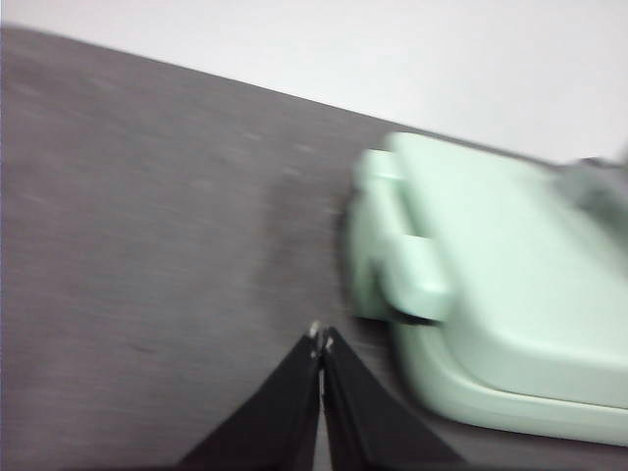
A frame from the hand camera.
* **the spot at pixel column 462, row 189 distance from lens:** 327 millimetres
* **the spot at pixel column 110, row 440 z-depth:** 202 millimetres
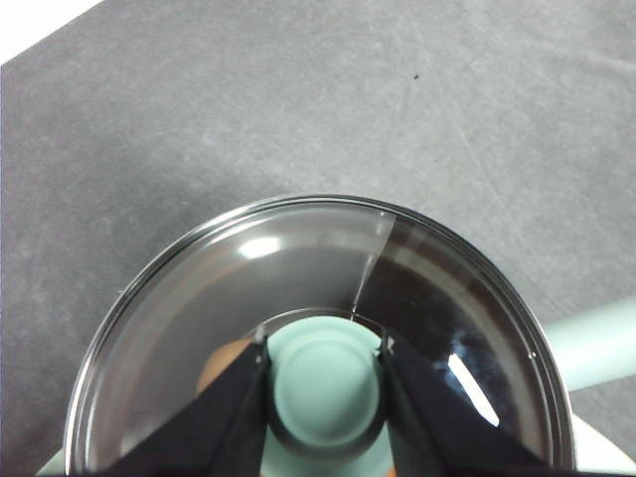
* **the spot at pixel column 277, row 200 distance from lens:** 172 millimetres
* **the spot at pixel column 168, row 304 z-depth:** 163 millimetres
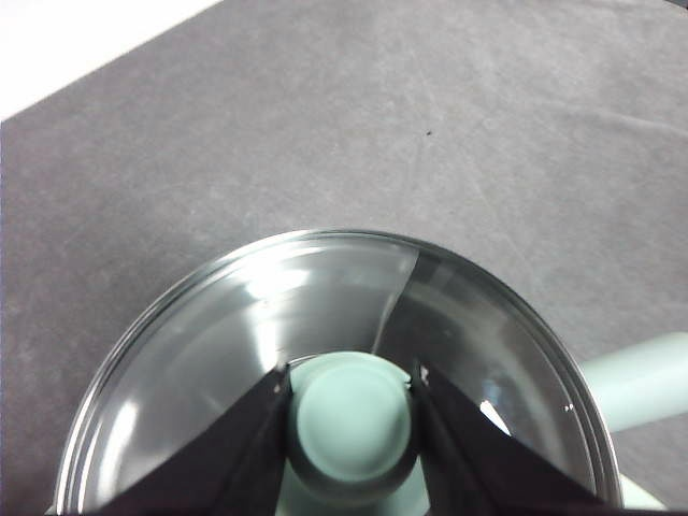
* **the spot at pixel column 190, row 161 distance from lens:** 397 millimetres
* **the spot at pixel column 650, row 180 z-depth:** 413 millimetres
